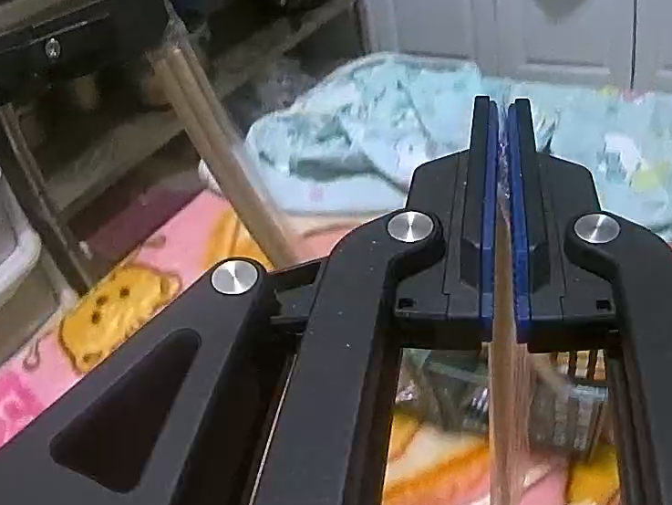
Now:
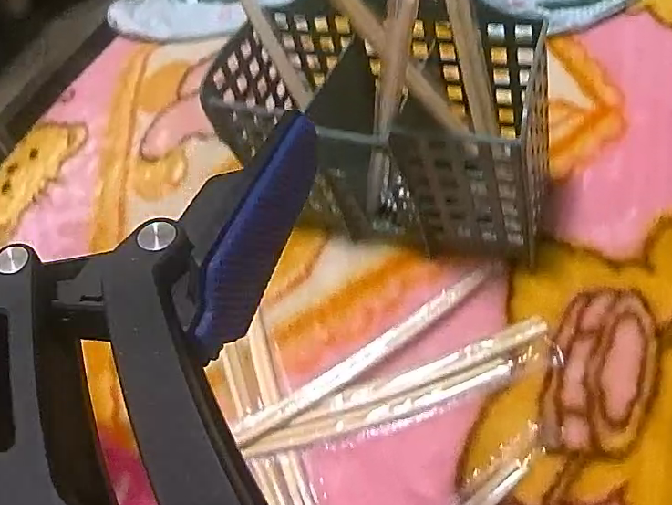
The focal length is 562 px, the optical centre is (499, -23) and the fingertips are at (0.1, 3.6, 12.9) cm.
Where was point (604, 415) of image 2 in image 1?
out of view
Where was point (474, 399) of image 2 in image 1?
out of view
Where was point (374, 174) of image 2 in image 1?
[466, 377]
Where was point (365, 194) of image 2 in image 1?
[457, 392]
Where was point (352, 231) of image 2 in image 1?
[444, 421]
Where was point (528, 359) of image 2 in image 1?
out of view
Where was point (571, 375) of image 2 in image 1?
out of view
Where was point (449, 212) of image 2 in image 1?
[527, 418]
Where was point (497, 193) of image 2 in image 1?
[568, 409]
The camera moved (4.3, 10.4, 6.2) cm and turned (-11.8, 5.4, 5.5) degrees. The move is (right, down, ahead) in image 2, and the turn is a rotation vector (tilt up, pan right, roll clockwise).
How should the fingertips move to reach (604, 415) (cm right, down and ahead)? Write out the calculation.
In image 1: out of view, so can't triangulate
Depth by eye: about 19.7 cm
Right of the camera: about 4.9 cm
Down from the camera: about 20.2 cm
Offset = (right, down, depth) - fingertips = (4.9, 20.2, 19.7) - (0.1, 3.6, 12.9) = (4.8, 16.6, 6.8) cm
Between the fingers? no
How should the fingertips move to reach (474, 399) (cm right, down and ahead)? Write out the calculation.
In image 1: out of view, so can't triangulate
Depth by eye: about 21.3 cm
Right of the camera: about -1.2 cm
Down from the camera: about 20.2 cm
Offset = (right, down, depth) - fingertips = (-1.2, 20.2, 21.3) - (0.1, 3.6, 12.9) = (-1.3, 16.6, 8.4) cm
Between the fingers? no
